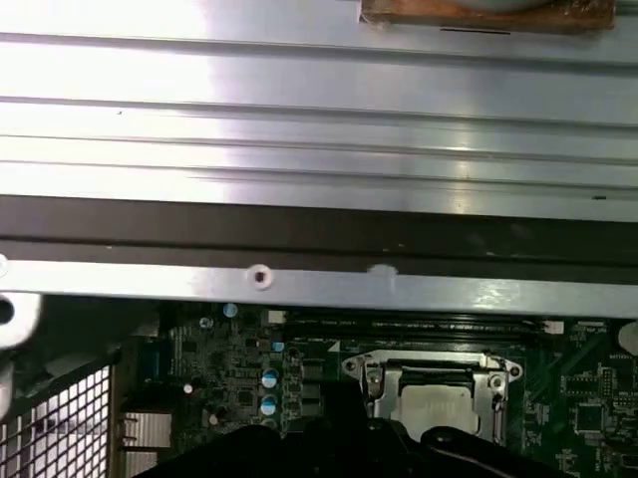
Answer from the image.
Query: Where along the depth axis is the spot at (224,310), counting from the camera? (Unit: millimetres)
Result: About 214 mm from the camera.
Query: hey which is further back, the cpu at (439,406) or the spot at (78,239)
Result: The cpu at (439,406) is the farther one.
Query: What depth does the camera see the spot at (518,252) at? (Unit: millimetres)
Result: The depth is 73 mm.
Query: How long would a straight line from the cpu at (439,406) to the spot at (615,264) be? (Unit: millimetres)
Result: approx 165 mm
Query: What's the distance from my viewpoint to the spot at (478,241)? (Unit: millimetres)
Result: 73 mm, roughly.
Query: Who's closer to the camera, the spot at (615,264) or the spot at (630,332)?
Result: The spot at (615,264) is nearer the lens.
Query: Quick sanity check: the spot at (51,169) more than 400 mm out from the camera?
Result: no
